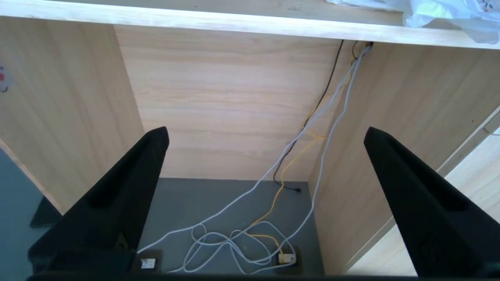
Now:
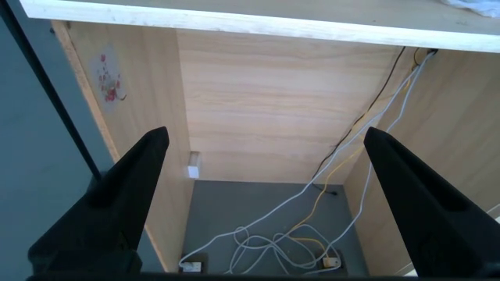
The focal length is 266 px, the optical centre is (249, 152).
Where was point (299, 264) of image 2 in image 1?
[253, 260]
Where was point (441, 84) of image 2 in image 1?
[374, 78]
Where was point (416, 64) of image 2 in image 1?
[354, 58]
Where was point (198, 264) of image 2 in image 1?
[152, 260]
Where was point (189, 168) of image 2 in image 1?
hidden
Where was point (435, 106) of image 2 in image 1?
[370, 100]
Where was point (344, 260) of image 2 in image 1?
[300, 256]
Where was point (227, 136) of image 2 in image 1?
[183, 133]
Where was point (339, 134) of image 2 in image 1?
[294, 130]
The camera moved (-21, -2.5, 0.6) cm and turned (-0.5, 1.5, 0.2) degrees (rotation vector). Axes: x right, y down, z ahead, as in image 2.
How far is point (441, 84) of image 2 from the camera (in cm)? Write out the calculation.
Match in image 1: (374, 78)
Lens distortion: small
Corrected for the turn = (374, 78) rotated by (0.5, -1.5, -0.2) degrees = (366, 76)
Parallax in x = 366 − 441 = -75 px
Pixels from centre = 366 − 249 = 117 px
Depth = (focal length × move right − pixels from centre × move ahead) / parallax = (266 × (-21) − 117 × 0.6) / (-75) = (-5586 − 70.2) / (-75) = -5656.2 / (-75) = 75.4 cm
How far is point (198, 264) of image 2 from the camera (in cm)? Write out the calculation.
Match in image 1: (152, 260)
Lens distortion: small
Corrected for the turn = (152, 260) rotated by (0.5, -1.5, -0.2) degrees = (145, 259)
Parallax in x = 145 − 198 = -53 px
Pixels from centre = 145 − 249 = -104 px
Depth = (focal length × move right − pixels from centre × move ahead) / parallax = (266 × (-21) − (-104) × 0.6) / (-53) = (-5586 − (-62.4)) / (-53) = -5523.6 / (-53) = 104.2 cm
